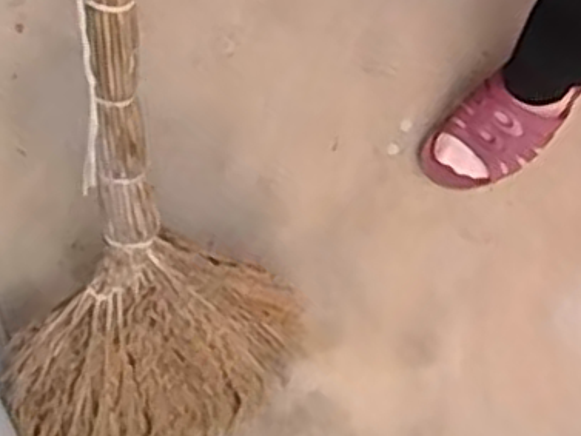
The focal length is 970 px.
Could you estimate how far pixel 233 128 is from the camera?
106.0 centimetres

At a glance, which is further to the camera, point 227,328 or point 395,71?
point 395,71

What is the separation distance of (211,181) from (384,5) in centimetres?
29.2

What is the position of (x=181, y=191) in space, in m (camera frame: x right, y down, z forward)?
(-0.117, -0.028, 1.031)

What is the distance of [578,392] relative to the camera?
1035 millimetres

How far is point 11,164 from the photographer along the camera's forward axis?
1.045 metres

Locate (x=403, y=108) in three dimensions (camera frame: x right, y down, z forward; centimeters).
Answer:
(12.5, -12.2, 108.3)

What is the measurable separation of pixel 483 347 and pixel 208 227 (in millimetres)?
316

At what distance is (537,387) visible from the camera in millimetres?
1038

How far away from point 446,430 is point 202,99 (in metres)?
0.438

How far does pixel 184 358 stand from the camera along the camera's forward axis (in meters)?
0.946

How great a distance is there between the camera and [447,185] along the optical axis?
1060 mm

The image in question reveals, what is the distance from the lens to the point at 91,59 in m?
0.706

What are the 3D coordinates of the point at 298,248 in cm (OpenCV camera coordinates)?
(0.8, 3.3, 103.7)

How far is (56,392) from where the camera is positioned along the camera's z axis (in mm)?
941

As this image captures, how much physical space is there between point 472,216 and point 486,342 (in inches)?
5.31

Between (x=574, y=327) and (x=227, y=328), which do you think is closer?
(x=227, y=328)

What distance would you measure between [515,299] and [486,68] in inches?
10.20

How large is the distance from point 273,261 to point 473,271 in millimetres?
217

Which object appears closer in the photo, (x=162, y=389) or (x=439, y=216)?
(x=162, y=389)

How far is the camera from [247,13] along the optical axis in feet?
3.610
